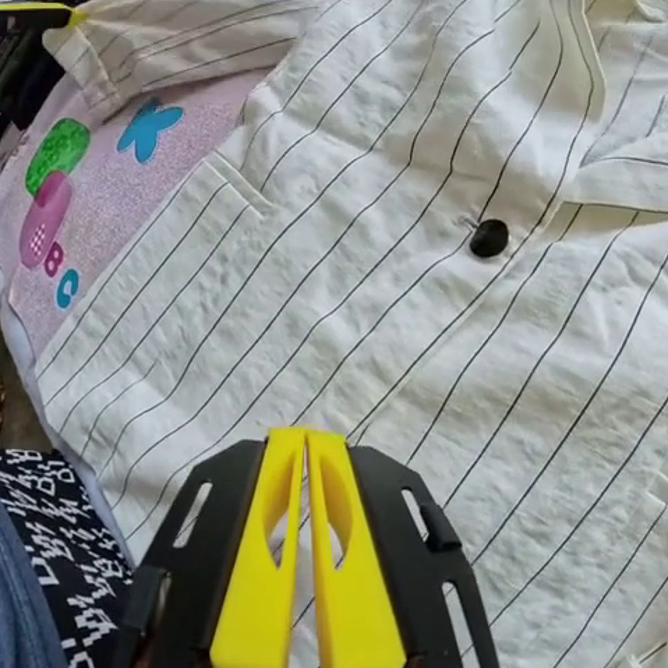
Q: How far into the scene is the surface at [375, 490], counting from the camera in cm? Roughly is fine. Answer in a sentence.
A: The surface at [375, 490] lies at roughly 9 cm from the camera.
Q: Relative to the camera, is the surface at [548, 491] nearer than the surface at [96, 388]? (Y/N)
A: Y
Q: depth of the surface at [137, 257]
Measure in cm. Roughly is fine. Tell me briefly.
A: The depth of the surface at [137, 257] is 37 cm.
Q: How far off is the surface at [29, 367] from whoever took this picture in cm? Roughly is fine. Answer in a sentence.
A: From where the picture was taken, the surface at [29, 367] is about 45 cm away.
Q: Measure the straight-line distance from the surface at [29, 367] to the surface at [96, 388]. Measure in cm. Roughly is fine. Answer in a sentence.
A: The vector from the surface at [29, 367] to the surface at [96, 388] has a length of 21 cm.
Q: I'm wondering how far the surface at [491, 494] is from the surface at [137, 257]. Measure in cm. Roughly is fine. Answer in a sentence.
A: The Euclidean distance from the surface at [137, 257] to the surface at [491, 494] measures 38 cm.
